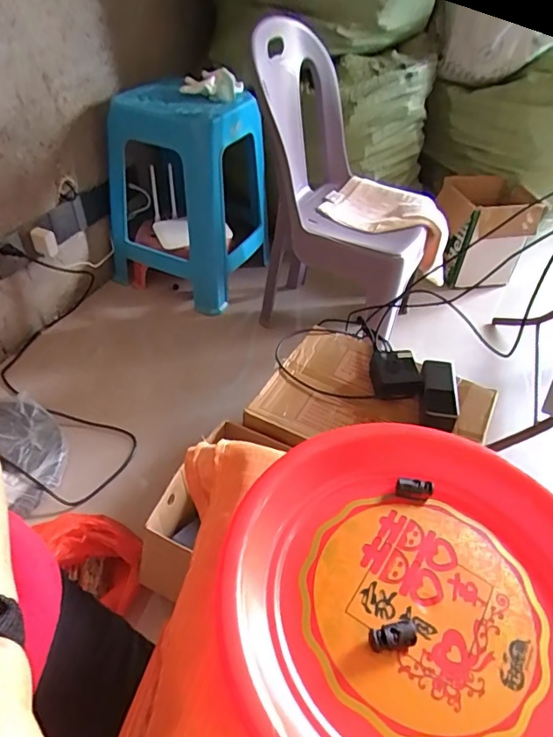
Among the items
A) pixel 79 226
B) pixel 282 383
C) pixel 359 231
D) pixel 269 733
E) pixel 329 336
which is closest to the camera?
pixel 269 733

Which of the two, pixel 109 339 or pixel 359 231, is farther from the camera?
pixel 109 339

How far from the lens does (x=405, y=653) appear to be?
29.9 centimetres

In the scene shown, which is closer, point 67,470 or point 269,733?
point 269,733

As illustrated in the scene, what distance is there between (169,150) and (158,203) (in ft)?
0.85

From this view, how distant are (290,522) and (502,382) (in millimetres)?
1157

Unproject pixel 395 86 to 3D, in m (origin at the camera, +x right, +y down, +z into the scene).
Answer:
(0.325, -0.768, 1.376)

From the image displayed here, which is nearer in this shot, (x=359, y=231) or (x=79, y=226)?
(x=359, y=231)

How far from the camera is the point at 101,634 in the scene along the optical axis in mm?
381

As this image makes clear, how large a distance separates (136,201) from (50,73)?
35.6 cm

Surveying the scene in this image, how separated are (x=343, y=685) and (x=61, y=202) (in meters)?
1.21

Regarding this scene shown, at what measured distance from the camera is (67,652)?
1.152 feet

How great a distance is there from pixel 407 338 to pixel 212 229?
65.1 cm

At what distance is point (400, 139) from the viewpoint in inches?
57.73

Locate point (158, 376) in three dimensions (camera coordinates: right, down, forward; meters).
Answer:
(-0.293, 0.021, 1.261)

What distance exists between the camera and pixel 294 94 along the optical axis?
102.7 centimetres

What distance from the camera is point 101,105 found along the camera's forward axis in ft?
3.82

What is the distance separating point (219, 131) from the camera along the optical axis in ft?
3.69

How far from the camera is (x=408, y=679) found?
292mm

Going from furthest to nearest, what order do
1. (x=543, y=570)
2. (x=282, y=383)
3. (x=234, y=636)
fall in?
(x=282, y=383) > (x=543, y=570) > (x=234, y=636)

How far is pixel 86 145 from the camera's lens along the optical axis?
1.22m

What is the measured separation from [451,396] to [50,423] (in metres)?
0.78

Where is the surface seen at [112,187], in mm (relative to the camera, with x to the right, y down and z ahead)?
(-411, -453, 1267)
